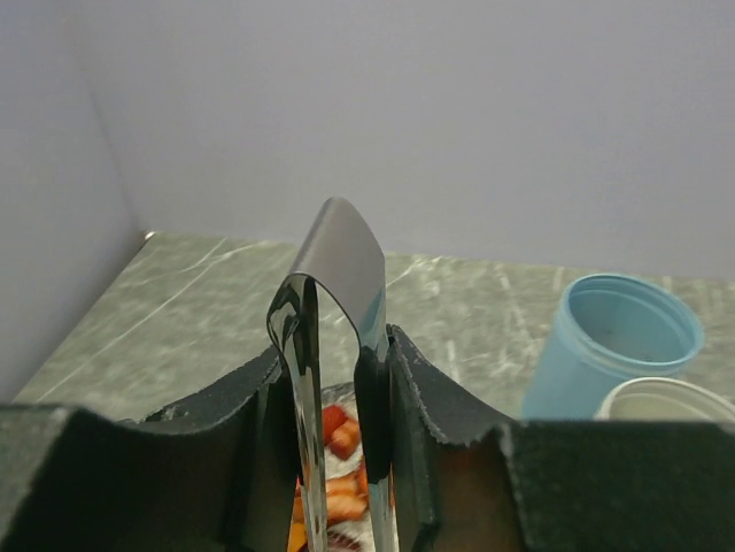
Give the along-axis distance from the fingertip plane to the white cup at pixel (659, 399). Give it in centimetres. 6.1
how far from the blue cup at pixel (621, 328) are the gripper tips right now
Give it in centimetres. 37.4
what sideways move puts the gripper in line with the white cup at pixel (659, 399), in centimetres? right 22.0
